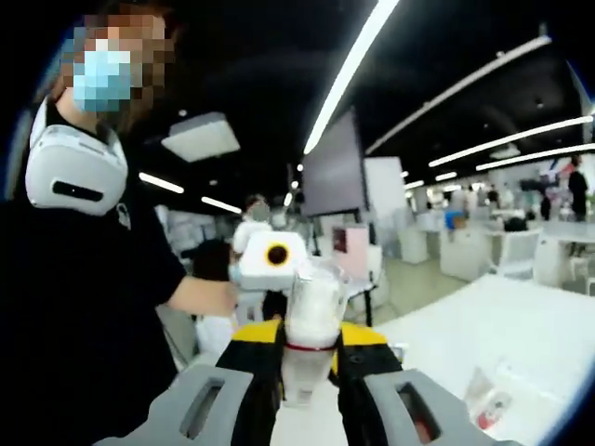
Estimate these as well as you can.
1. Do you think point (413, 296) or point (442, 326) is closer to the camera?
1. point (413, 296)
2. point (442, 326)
2
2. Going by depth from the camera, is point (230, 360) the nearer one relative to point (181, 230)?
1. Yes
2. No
1
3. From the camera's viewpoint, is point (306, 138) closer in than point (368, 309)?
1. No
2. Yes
1
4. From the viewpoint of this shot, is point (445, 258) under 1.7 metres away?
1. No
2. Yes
1
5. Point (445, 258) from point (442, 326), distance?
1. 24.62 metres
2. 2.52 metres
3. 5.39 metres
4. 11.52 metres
2
